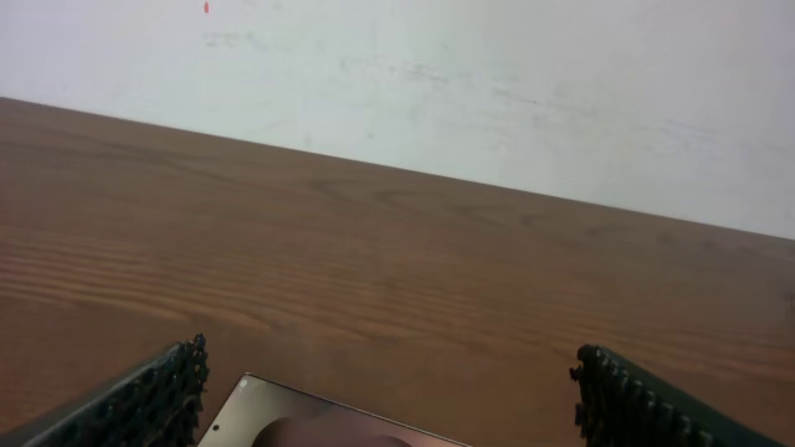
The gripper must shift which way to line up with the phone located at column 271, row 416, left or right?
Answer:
left
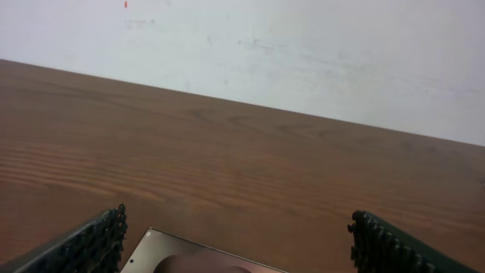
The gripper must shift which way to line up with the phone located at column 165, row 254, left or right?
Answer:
left
